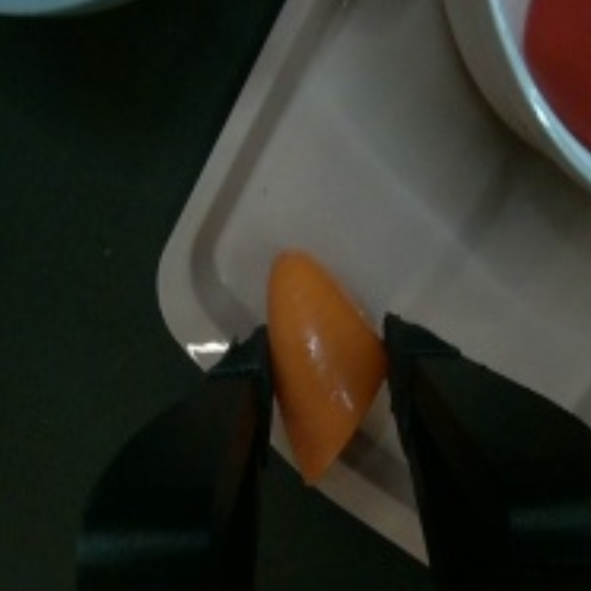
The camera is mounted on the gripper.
Q: Looking at this photo, what's the depth of the surface at column 68, row 246 (millimetres)?
A: That's 178 millimeters.
Q: Depth to the surface at column 446, row 58, please. Report lengths in millimetres.
A: The camera is 152 millimeters from the surface at column 446, row 58.
Q: Straight-line distance, the surface at column 68, row 246 to the surface at column 421, row 20 (millimetres)?
A: They're about 132 millimeters apart.
Q: how far away is the surface at column 160, row 208 from the camera in this shot
Report lengths in millimetres.
A: It's roughly 172 millimeters from the lens.
